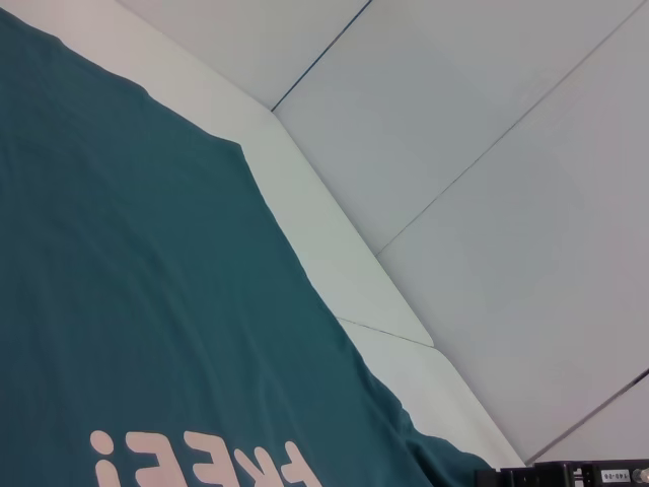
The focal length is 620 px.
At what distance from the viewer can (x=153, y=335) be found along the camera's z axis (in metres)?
0.40

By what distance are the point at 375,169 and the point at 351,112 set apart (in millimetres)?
126

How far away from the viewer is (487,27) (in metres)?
0.97

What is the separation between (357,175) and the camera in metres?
1.06

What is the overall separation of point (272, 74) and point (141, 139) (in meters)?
0.57

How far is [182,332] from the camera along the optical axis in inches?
16.69

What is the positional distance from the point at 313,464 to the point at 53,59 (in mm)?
436

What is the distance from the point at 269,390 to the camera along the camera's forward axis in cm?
45.5

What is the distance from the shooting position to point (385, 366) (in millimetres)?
687

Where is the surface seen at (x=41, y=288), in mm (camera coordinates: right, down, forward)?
(-156, 23, 351)

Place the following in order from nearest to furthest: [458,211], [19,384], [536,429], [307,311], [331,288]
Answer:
[19,384] < [307,311] < [331,288] < [536,429] < [458,211]

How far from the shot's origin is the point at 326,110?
1.13 m

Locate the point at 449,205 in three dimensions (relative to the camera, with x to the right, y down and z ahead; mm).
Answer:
(204, -65, 957)

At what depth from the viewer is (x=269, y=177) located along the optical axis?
0.87 m

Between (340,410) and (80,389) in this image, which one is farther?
(340,410)

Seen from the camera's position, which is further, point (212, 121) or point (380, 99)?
point (380, 99)

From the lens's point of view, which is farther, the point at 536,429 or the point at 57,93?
the point at 536,429

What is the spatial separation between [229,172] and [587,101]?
1.672ft

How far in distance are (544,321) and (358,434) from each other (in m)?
0.44

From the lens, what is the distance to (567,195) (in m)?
0.86

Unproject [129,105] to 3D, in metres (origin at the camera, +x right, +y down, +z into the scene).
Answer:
(-0.195, -0.148, 0.646)

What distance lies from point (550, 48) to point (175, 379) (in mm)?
771

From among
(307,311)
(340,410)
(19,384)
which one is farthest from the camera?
(307,311)
